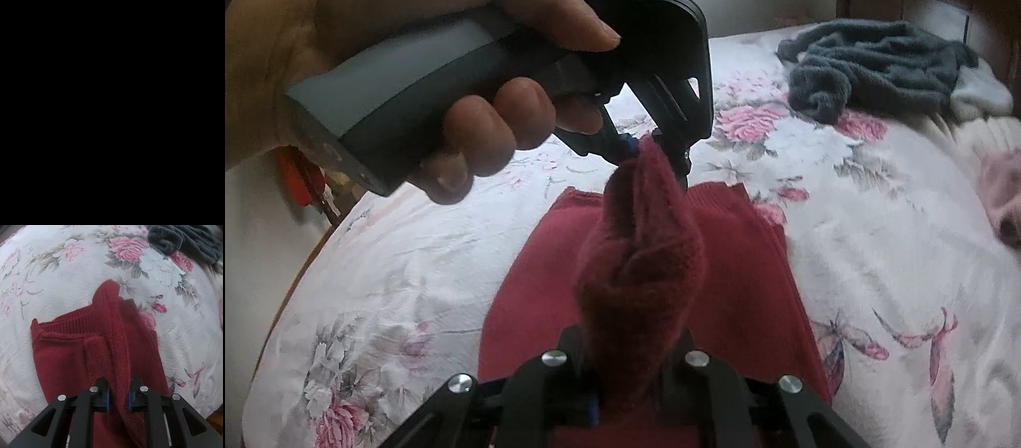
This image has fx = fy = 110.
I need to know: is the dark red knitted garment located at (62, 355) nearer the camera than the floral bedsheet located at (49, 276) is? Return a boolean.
true
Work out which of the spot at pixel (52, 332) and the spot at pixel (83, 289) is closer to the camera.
the spot at pixel (52, 332)
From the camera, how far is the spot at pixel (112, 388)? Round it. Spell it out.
nine centimetres
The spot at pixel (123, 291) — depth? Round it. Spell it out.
twenty-three centimetres
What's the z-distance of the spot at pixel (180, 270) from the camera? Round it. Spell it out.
twenty-four centimetres
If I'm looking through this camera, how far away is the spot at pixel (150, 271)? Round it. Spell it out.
twenty-three centimetres
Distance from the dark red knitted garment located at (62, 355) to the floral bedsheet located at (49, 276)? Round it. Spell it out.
twenty-three centimetres
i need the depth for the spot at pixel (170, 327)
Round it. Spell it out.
twenty-two centimetres
